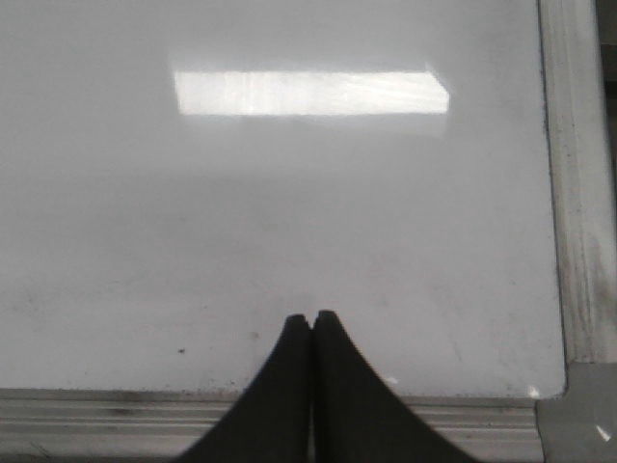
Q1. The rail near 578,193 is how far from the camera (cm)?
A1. The depth is 15.9 centimetres.

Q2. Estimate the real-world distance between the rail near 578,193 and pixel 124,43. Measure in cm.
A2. It comes to 16.2 centimetres.

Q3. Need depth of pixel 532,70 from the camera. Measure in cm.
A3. Its depth is about 16.9 centimetres.

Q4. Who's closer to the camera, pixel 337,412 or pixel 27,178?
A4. Pixel 337,412 is the nearer one.

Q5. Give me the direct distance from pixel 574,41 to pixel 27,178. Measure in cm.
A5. The distance is about 19.3 centimetres.

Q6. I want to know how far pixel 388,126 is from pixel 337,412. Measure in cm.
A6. The distance is about 11.2 centimetres.

